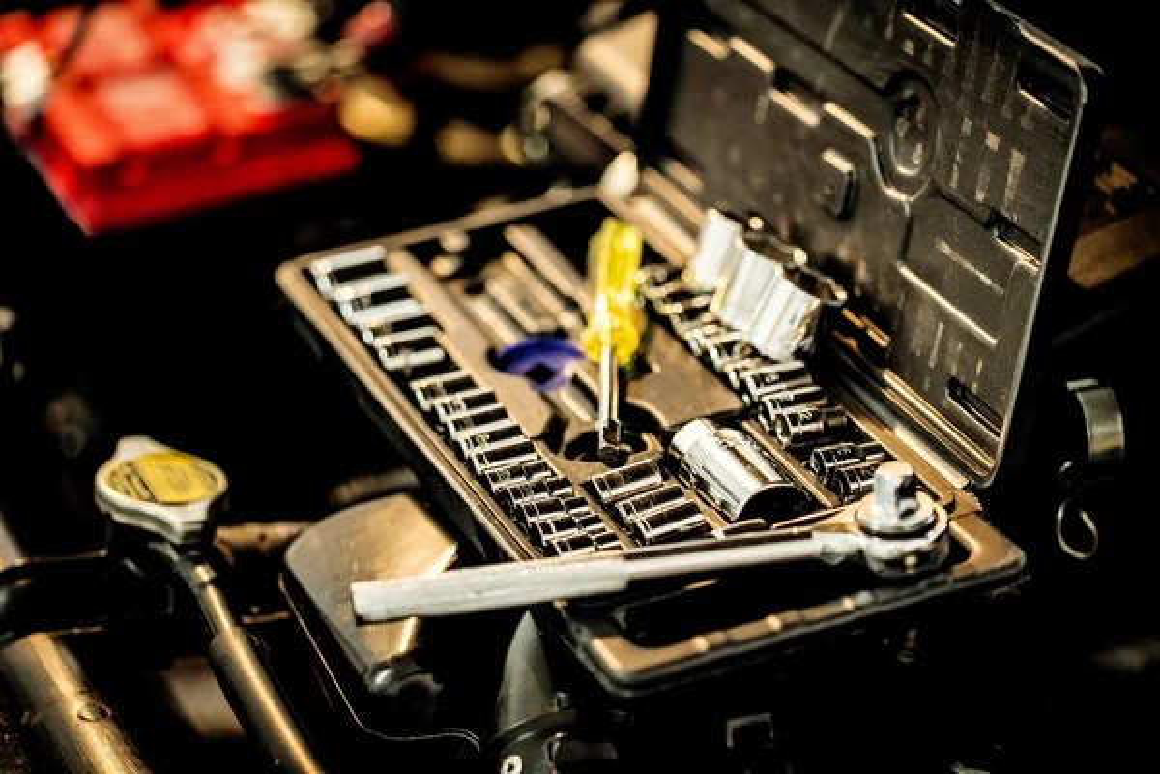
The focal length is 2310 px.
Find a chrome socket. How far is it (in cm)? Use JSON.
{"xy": [733, 473], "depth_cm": 84.7}
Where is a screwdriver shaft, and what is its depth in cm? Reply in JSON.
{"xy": [609, 407], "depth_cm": 89.0}
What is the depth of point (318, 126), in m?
1.19
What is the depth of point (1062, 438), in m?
0.89
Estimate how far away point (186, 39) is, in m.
1.21
